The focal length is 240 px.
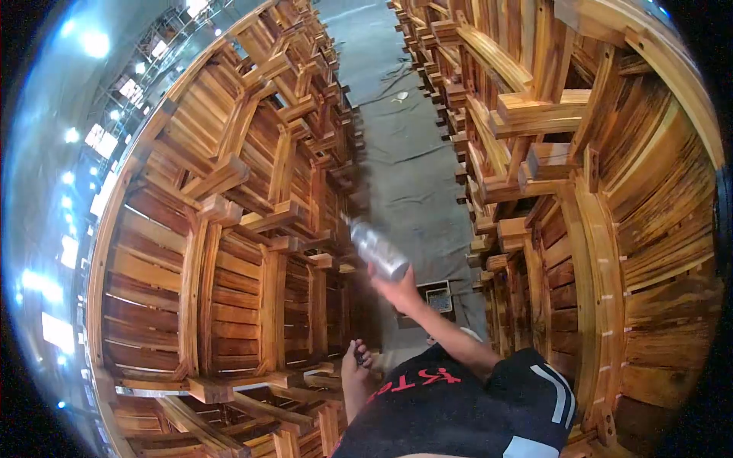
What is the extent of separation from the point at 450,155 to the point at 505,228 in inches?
56.92

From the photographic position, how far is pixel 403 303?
38.6 centimetres

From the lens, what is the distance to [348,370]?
477mm

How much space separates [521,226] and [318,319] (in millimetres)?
909

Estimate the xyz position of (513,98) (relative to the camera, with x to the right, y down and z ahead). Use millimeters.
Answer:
(265, -234, 338)

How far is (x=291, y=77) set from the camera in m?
1.179

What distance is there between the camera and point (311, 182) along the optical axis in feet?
3.899

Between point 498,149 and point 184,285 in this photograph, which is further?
point 498,149

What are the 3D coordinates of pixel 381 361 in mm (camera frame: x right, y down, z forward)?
(51, 868, 1283)

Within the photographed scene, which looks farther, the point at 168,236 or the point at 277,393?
the point at 277,393

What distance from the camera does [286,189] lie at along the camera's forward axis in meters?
0.903

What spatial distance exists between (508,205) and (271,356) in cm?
94.6

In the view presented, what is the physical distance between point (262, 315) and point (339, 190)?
917 mm

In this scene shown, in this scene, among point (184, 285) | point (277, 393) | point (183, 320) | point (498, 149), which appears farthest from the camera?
point (277, 393)

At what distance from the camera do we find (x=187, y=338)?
36.3cm

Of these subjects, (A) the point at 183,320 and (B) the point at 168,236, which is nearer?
(A) the point at 183,320

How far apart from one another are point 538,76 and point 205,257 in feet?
2.724

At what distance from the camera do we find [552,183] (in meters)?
0.314

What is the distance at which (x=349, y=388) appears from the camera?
443 millimetres

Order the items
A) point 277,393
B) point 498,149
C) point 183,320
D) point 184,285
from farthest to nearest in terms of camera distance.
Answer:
point 277,393, point 498,149, point 184,285, point 183,320

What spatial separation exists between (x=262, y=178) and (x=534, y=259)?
0.957 meters

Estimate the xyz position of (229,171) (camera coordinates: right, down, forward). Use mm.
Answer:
(-413, -149, 572)

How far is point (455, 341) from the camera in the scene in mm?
369
